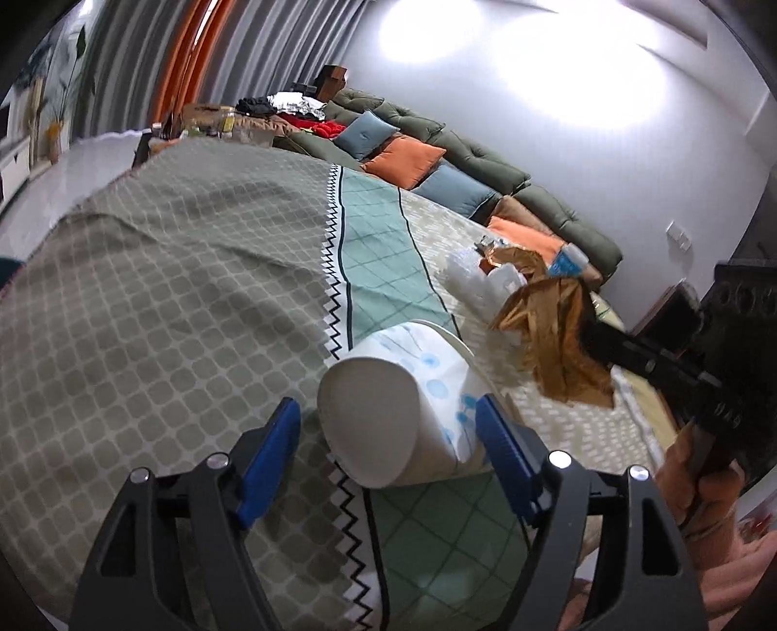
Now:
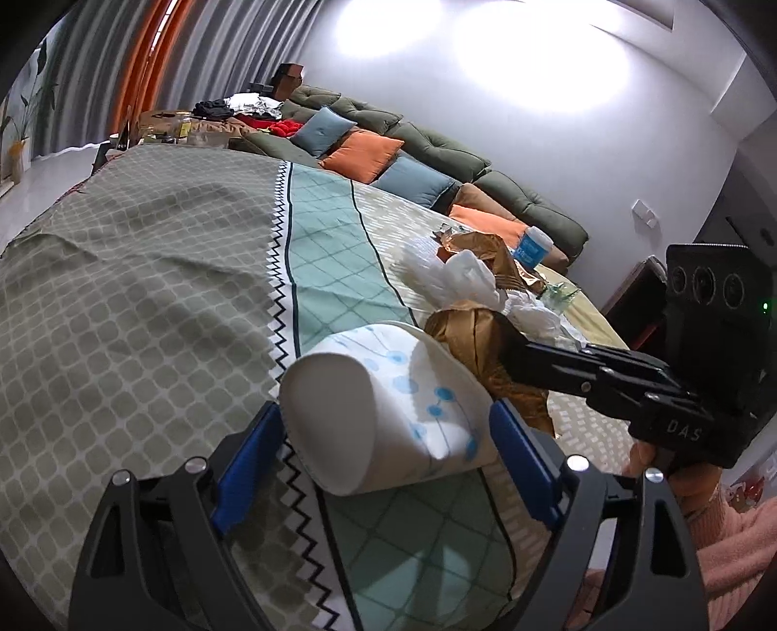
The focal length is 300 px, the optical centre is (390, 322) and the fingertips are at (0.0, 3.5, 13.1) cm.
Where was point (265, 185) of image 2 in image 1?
[318, 187]
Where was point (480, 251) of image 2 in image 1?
[520, 265]
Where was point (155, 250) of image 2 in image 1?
[214, 239]
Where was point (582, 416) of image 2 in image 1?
[604, 431]
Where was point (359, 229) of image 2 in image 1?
[406, 236]
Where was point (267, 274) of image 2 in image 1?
[323, 272]
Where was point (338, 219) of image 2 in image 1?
[387, 225]
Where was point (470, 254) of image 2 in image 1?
[512, 268]
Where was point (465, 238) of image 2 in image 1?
[506, 252]
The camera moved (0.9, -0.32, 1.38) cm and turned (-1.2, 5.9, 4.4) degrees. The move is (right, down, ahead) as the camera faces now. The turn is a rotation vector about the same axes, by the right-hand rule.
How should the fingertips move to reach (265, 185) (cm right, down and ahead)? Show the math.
In image 1: (318, 187)
Lens distortion: too large to triangulate
Depth ≈ 25.8 cm
Right of the camera ≈ -12.4 cm
Down from the camera ≈ -13.7 cm
Offset = (right, down, depth) − fingertips = (-12.4, -13.7, 25.8) − (0.0, 3.5, 13.1) = (-12.4, -17.2, 12.7) cm
If I closed now, would that point be between the fingertips? no
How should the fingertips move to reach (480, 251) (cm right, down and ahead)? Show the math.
In image 1: (520, 265)
Lens distortion: small
Corrected for the turn = (520, 265) rotated by (1.2, -5.9, -4.4) degrees = (481, 252)
Disparity in x = 481 − 480 = 1 px, too small to triangulate
Depth ≈ 22.4 cm
Right of the camera ≈ 7.1 cm
Down from the camera ≈ -5.7 cm
Offset = (right, down, depth) − fingertips = (7.1, -5.7, 22.4) − (0.0, 3.5, 13.1) = (7.1, -9.2, 9.3) cm
If I closed now, would that point be between the fingertips? no
